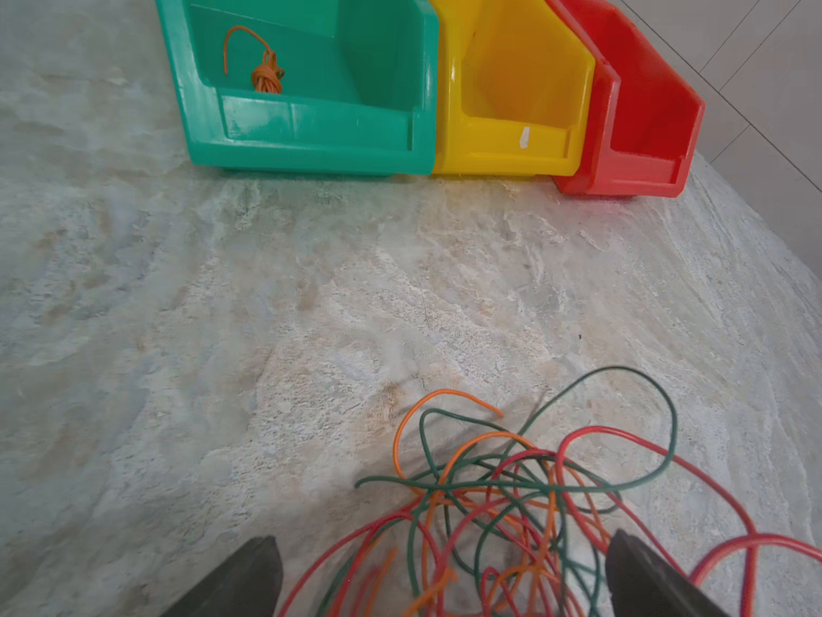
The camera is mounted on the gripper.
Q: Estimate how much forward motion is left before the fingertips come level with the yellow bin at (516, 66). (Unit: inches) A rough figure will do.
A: about 11 in
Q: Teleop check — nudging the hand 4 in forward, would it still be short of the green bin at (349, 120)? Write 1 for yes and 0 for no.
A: 1
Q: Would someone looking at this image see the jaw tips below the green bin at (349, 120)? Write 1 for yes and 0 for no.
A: 1
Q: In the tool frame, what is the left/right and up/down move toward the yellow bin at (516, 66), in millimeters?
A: 56 mm to the right; 141 mm up
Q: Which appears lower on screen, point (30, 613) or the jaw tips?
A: point (30, 613)
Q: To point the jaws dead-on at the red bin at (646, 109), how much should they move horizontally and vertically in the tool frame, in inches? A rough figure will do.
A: 7 in to the right; 5 in up
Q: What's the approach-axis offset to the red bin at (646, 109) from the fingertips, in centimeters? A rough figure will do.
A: about 31 cm
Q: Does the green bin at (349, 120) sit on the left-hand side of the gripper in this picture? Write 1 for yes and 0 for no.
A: 1
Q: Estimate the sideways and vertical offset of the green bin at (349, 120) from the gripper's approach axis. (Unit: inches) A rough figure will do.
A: 2 in to the left; 4 in up
